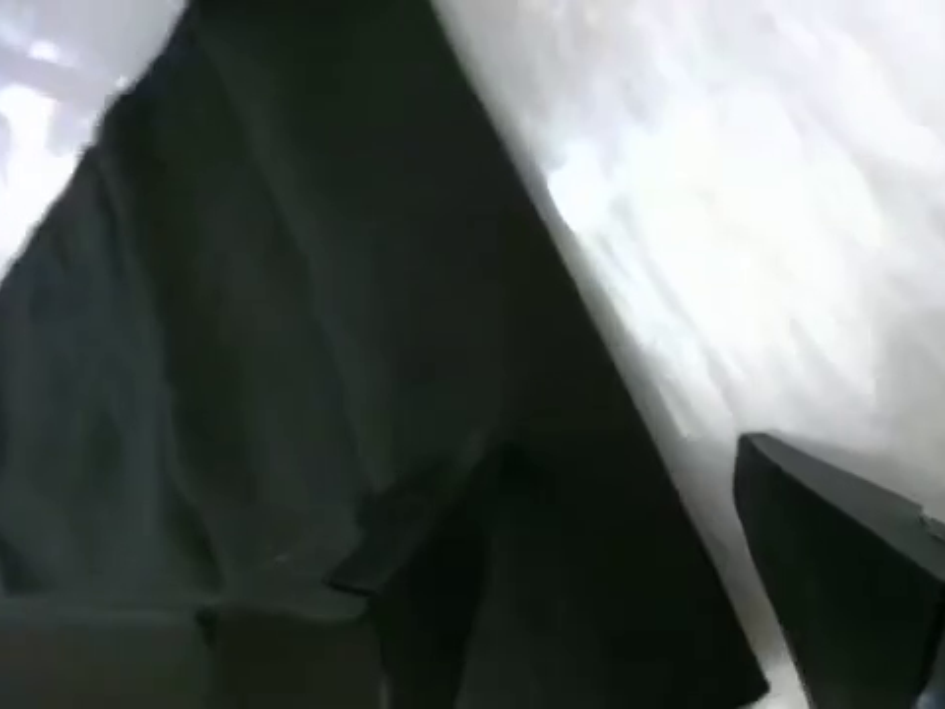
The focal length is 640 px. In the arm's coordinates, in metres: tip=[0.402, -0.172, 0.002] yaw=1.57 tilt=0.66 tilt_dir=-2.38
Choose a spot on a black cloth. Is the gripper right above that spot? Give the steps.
Black cloth: pixel (282, 327)
Going straight down, the gripper lands at: (642, 469)
Gap right in the picture ≈ -0.101 m
Gap up in the picture ≈ 0.034 m
Picture right, in the arm's axes = (cos(yaw), sin(yaw)) = (cos(1.57), sin(1.57)) = (0.001, 1.000)
Picture up, in the arm's axes = (-sin(yaw), cos(yaw)) = (-1.000, 0.001)
Move = gap right × picture right + gap up × picture up = -0.101 × (0.001, 1.000) + 0.034 × (-1.000, 0.001) = (-0.034, -0.101) m
Target = tip + move = (0.402, -0.172) + (-0.034, -0.101) = (0.368, -0.273) m
Distance to move = √((-0.034)² + (-0.101)²) = 0.107 m
Lined up (within 0.02 m)? 0.107 ≥ 0.02, so no
